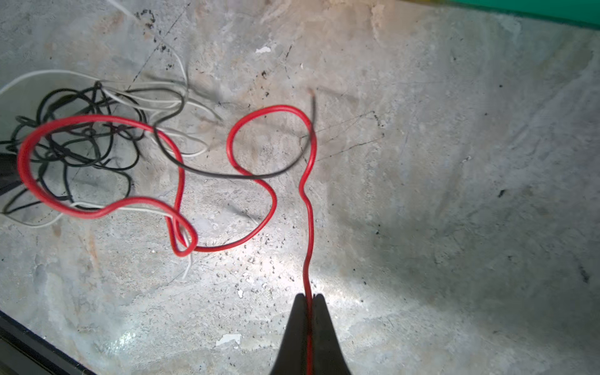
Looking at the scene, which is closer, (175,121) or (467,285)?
(467,285)

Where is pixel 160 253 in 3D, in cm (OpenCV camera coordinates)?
(-12.0, 5.2, 17.1)

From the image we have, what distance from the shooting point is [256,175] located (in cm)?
15.5

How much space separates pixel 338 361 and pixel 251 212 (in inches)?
4.42

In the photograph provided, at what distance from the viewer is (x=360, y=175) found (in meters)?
0.14

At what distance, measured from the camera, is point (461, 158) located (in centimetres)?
13.1

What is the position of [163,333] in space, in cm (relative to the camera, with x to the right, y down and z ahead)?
(-11.8, 11.3, 17.0)

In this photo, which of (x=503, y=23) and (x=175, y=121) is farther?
(x=175, y=121)

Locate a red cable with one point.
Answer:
(310, 227)

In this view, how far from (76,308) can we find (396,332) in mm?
268

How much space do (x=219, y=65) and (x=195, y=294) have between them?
16.8 centimetres

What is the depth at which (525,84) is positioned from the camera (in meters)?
0.12

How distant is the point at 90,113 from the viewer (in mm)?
182

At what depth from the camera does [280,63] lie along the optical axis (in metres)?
0.15

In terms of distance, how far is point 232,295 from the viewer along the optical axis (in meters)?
0.16

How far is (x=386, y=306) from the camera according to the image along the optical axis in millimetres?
140

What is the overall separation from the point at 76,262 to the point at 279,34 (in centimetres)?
25.1

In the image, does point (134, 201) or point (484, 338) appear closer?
point (484, 338)
